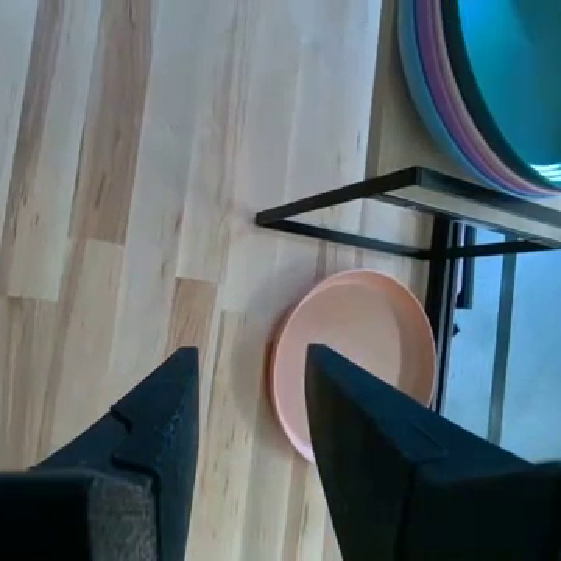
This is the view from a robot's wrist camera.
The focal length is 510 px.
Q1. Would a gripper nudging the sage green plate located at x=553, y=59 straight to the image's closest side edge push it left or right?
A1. Right

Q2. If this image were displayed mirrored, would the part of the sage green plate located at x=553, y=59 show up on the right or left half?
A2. Left

